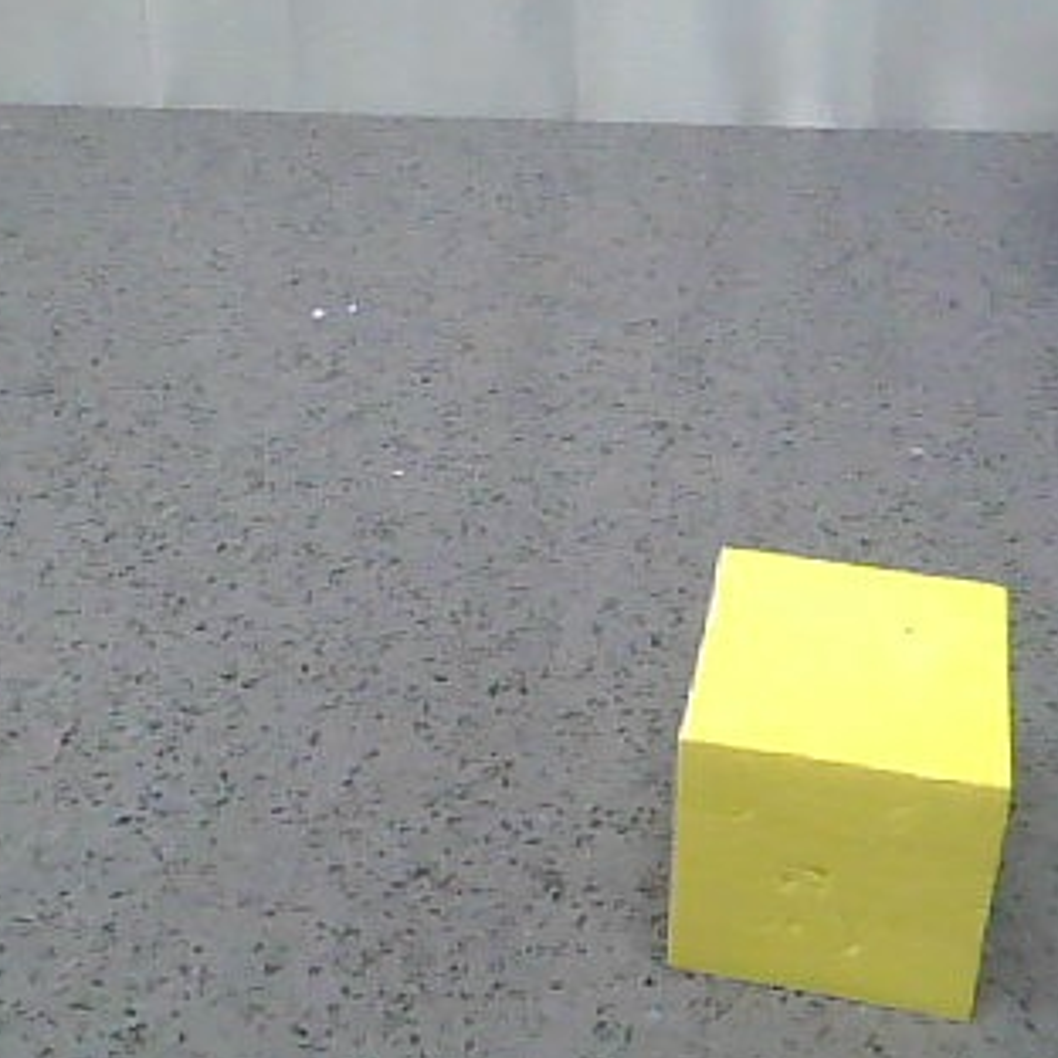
width across the block at pixel <842, 815>: 5.9 cm
real length of the block at pixel <842, 815>: 8.3 cm
